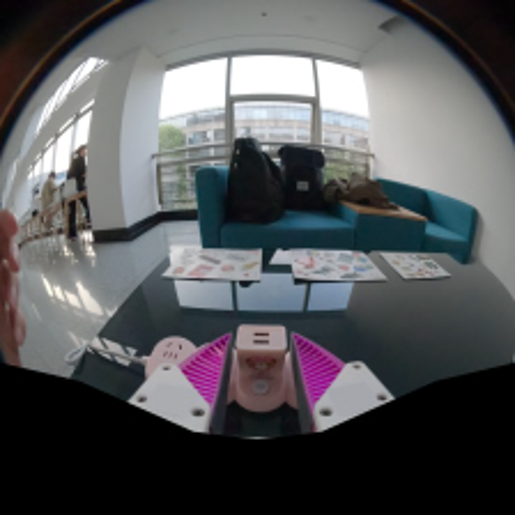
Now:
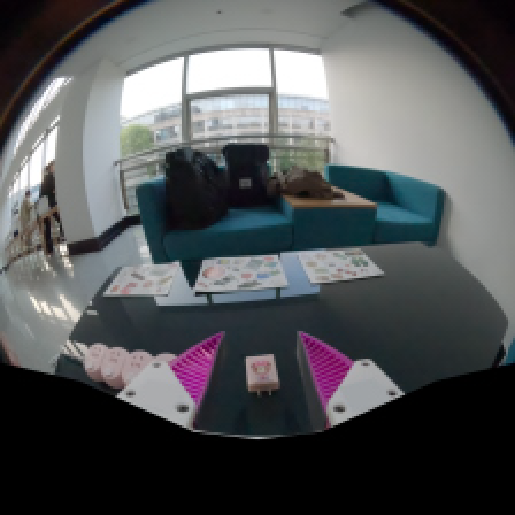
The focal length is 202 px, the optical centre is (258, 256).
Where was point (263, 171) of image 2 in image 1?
[318, 177]
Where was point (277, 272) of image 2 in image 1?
[370, 267]
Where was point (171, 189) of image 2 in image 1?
[235, 178]
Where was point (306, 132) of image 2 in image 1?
[347, 145]
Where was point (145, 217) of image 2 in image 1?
[203, 204]
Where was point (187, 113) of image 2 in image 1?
[230, 115]
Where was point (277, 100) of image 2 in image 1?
[319, 111]
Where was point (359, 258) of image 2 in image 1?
[429, 262]
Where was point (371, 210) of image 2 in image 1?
[421, 223]
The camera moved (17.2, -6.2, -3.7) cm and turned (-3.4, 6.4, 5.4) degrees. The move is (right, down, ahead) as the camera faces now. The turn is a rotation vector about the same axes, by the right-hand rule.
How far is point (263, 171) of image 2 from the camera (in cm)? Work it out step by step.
Same point in image 1: (318, 177)
Lens distortion: too large to triangulate
Depth ≈ 119.8 cm
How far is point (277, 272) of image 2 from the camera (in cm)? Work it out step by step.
Same point in image 1: (370, 267)
Lens distortion: too large to triangulate
Depth ≈ 48.6 cm
